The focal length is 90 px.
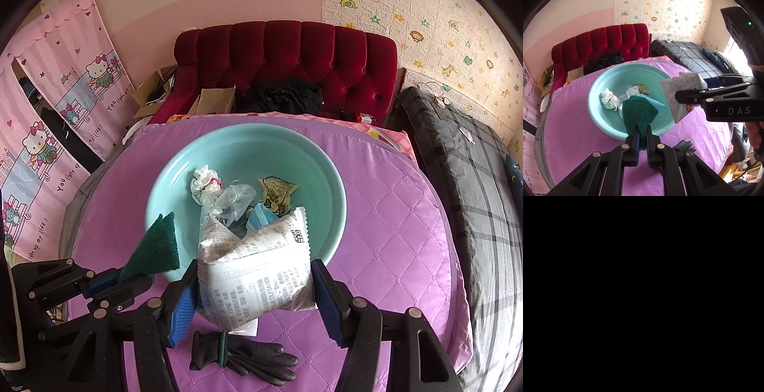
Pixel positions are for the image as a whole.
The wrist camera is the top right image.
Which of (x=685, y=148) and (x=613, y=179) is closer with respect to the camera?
(x=613, y=179)

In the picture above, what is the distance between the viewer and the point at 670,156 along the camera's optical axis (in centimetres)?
6.0

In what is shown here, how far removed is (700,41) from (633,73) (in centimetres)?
235.2

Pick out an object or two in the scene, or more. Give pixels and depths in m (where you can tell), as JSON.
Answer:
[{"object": "white snack packet", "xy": [670, 88], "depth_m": 0.133}, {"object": "crumpled white tissue", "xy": [608, 98], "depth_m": 0.276}, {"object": "blue cloth", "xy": [655, 104]}, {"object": "light blue basin", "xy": [601, 84], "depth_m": 0.278}]

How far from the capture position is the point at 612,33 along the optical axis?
78.5cm

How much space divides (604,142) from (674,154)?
0.829 feet

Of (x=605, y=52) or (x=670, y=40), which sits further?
(x=670, y=40)

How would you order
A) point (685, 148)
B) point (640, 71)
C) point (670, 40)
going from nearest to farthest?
1. point (685, 148)
2. point (640, 71)
3. point (670, 40)

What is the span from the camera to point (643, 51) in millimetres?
1102

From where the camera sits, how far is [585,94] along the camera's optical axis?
34.1cm

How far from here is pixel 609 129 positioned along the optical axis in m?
0.189

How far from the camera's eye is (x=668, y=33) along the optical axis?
1.179 meters

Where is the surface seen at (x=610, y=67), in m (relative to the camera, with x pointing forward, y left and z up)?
(0.494, 0.183, 0.221)

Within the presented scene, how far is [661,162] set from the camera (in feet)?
0.204

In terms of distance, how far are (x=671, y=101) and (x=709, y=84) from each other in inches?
3.30

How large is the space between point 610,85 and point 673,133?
10.83 inches

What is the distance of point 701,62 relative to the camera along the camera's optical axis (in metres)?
1.054

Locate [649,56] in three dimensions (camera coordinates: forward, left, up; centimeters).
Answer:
(143.8, -12.7, 81.5)
